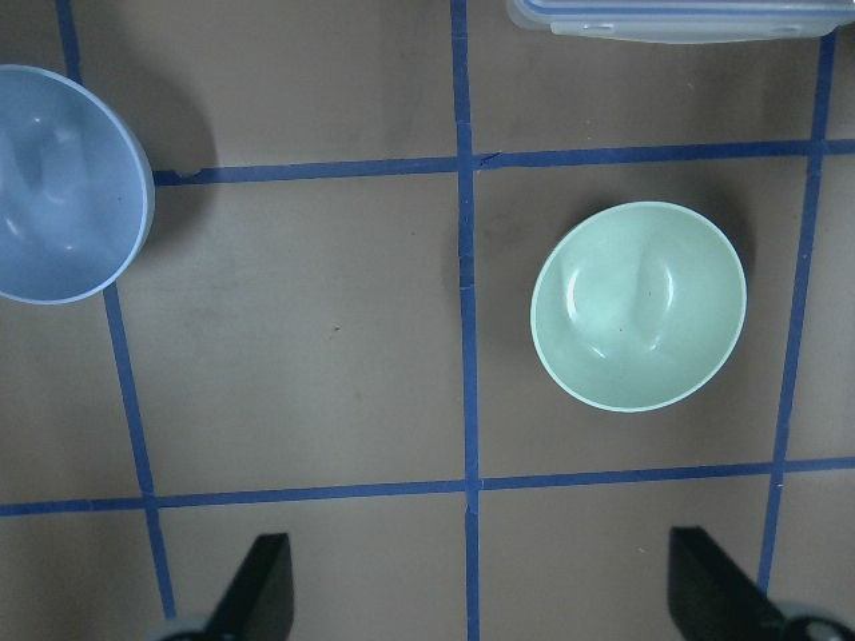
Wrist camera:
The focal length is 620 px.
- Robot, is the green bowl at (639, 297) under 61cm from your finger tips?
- Yes
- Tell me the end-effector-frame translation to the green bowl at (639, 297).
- 13.3cm right, 4.3cm up, 28.2cm forward
